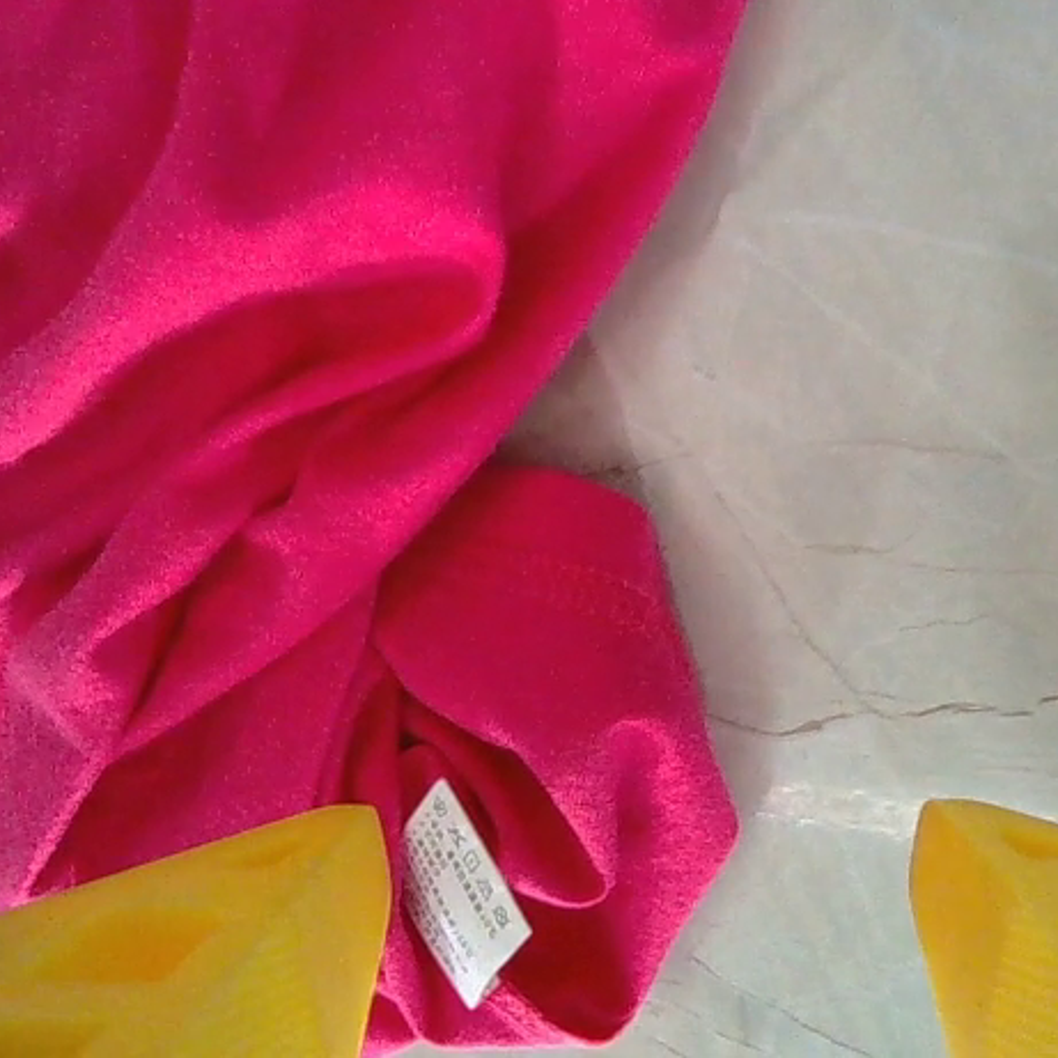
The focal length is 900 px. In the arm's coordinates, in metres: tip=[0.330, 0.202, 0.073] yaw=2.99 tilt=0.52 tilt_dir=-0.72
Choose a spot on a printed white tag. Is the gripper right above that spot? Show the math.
Printed white tag: at (467, 893)
Where the gripper would land: (807, 659)
Offset right in the image ≈ -0.046 m
Offset up in the image ≈ -0.035 m
Image right, in the arm's axes = (cos(yaw), sin(yaw)) = (cos(2.99), sin(2.99)) = (-0.989, 0.151)
Image up, in the arm's axes = (-sin(yaw), cos(yaw)) = (-0.151, -0.989)
Move = offset right × image right + offset up × image up = -0.046 × (-0.989, 0.151) + (-0.035) × (-0.151, -0.989) = (0.051, 0.028) m
New position = tip + move = (0.330, 0.202) + (0.051, 0.028) = (0.381, 0.230) m
Distance to move = √(0.051² + 0.028²) = 0.058 m
Lined up (within 0.02 m)? 0.058 ≥ 0.02, so no
